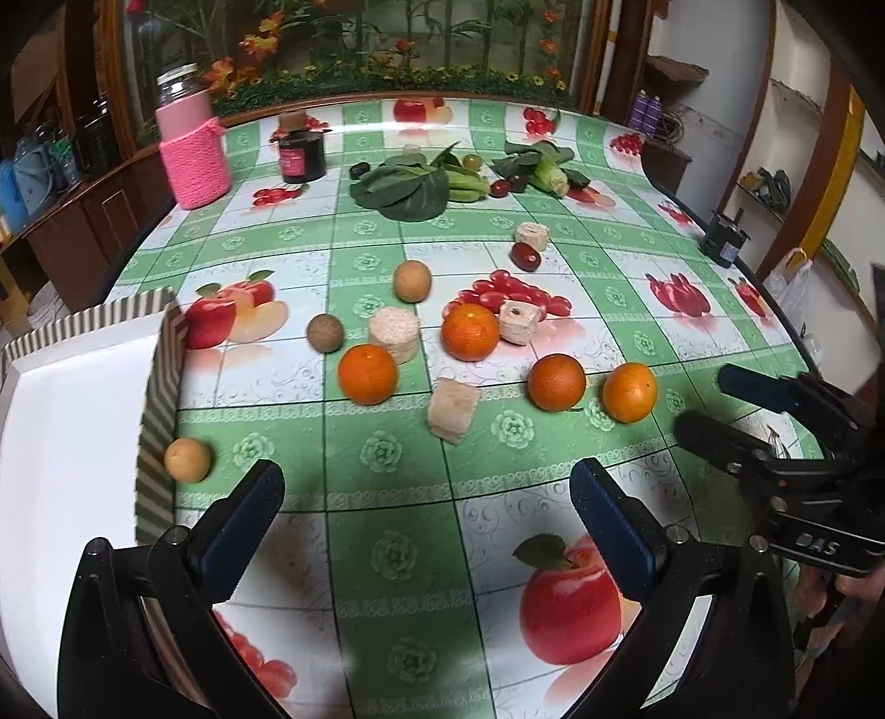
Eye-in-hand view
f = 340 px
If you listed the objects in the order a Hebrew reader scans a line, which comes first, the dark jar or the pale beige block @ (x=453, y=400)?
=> the pale beige block
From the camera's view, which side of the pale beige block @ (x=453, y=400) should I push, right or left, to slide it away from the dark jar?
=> left
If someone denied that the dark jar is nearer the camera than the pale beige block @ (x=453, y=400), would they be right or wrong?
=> right
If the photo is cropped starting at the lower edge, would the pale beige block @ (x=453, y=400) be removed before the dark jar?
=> yes
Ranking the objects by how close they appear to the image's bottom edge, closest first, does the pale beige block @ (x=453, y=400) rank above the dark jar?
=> yes
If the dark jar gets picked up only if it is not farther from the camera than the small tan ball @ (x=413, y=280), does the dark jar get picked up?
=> no
